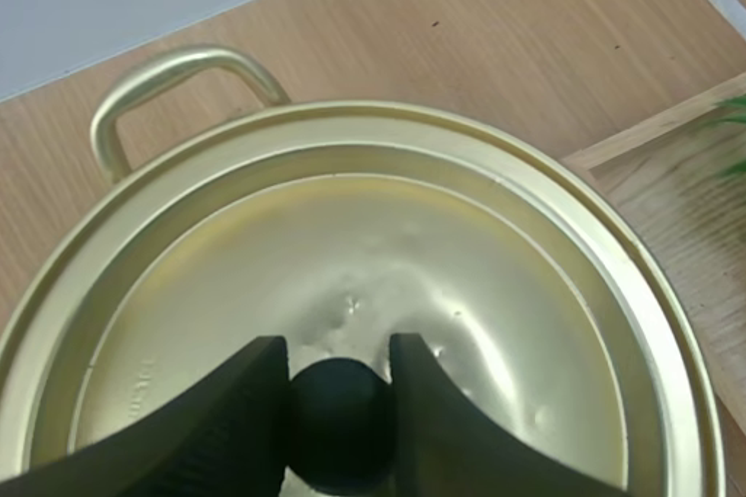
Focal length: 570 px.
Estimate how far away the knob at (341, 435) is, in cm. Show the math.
True size ≈ 2.8 cm
Opposite edges: (341, 358), (341, 496)
Size in the image = 496 - 358 = 138 px
Depth = focal length · true size / size in the image = 570 · 2.8 / 138 = 11.6 cm
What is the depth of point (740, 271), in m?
0.212
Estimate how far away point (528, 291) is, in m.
0.144
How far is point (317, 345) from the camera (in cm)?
14.1
